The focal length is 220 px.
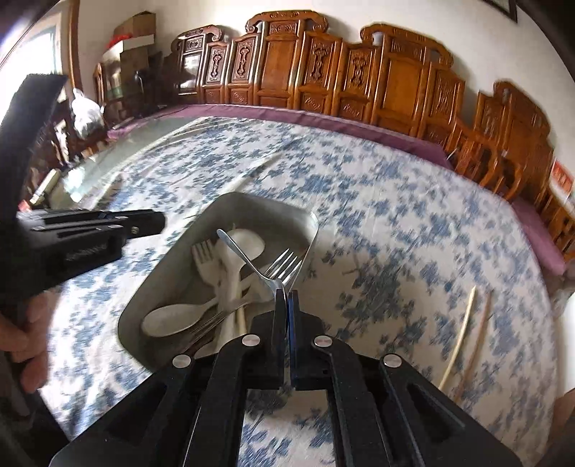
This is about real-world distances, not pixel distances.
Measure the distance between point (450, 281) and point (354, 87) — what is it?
1.12m

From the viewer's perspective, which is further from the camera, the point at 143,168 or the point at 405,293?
the point at 143,168

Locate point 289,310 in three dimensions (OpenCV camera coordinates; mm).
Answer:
(2, 33, 104)

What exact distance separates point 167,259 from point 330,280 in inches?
6.81

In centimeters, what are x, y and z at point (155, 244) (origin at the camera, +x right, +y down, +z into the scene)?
(-17.9, 0.2, 26.7)

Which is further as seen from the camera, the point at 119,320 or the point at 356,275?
the point at 356,275

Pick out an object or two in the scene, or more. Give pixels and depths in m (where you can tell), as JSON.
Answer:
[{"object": "metal fork", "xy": [284, 268], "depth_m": 0.243}, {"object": "metal spoon", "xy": [248, 258]}, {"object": "white plastic fork", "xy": [205, 258], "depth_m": 0.229}]

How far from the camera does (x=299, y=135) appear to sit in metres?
0.52

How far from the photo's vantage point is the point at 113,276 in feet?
0.74

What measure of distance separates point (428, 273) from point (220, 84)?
155.2 centimetres

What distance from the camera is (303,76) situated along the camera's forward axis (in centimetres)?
98.5

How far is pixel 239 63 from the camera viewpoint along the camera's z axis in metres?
1.04

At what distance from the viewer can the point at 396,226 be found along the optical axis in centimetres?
30.8

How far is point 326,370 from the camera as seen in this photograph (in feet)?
0.23

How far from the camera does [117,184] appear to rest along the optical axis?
36.2 cm

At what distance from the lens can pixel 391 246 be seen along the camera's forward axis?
0.921 feet

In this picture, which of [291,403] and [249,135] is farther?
[249,135]

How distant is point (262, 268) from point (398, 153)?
0.49 m
